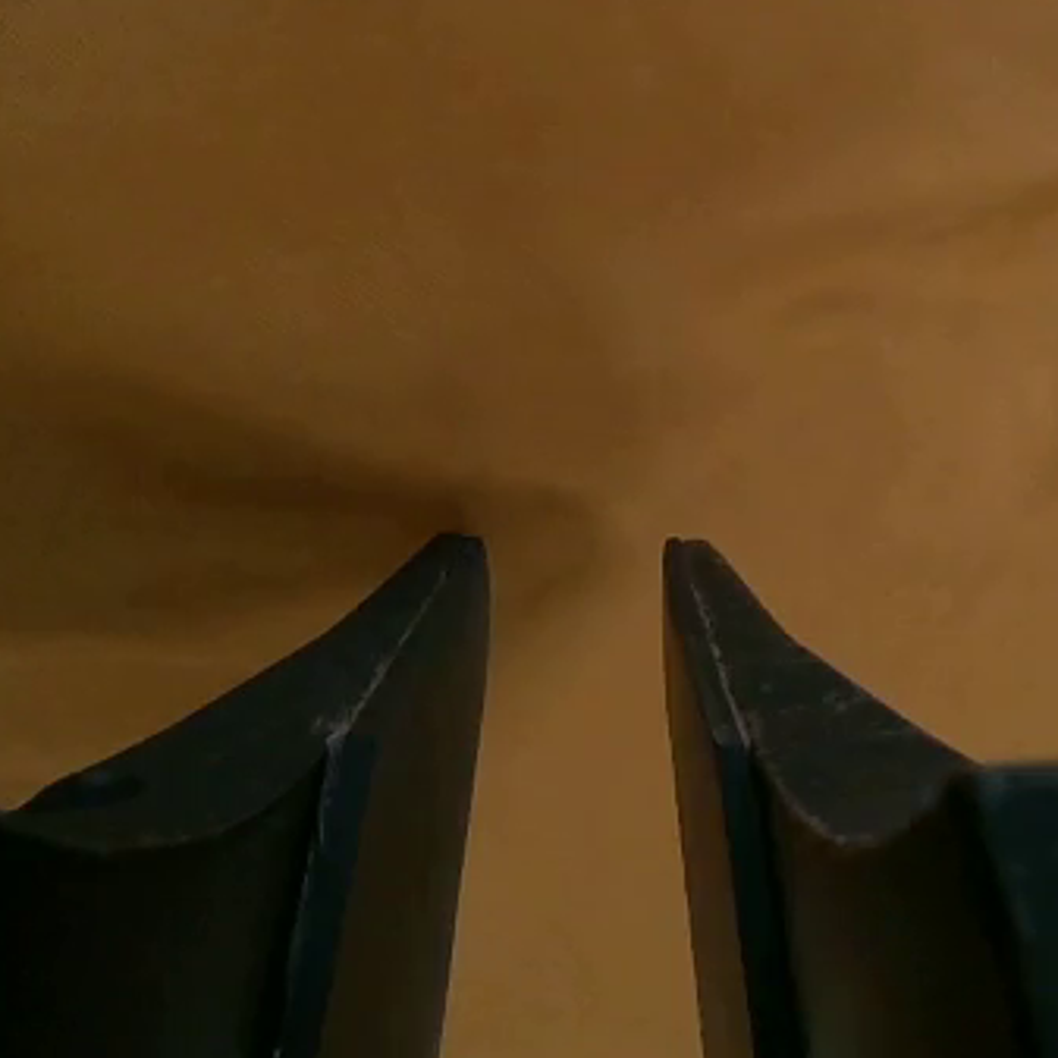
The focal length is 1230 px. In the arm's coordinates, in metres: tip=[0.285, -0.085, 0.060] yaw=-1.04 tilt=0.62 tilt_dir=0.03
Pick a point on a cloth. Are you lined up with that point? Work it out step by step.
Cloth: pixel (579, 111)
Where the gripper would land, going straight down: (529, 501)
Error right in the image: about 0.008 m
Error up in the image: about 0.051 m
Image right, in the arm's axes = (cos(yaw), sin(yaw)) = (cos(-1.04), sin(-1.04)) = (0.506, -0.862)
Image up, in the arm's axes = (-sin(yaw), cos(yaw)) = (0.862, 0.506)
Move = error right * image right + error up * image up = 0.008 * (0.506, -0.862) + 0.051 * (0.862, 0.506) = (0.048, 0.019) m
Goal = tip + move = (0.285, -0.085) + (0.048, 0.019) = (0.333, -0.066) m
Distance to move = sqrt(0.048^2 + 0.019^2) = 0.052 m
Lined up (within 0.02 m)? 0.052 >= 0.02, so no
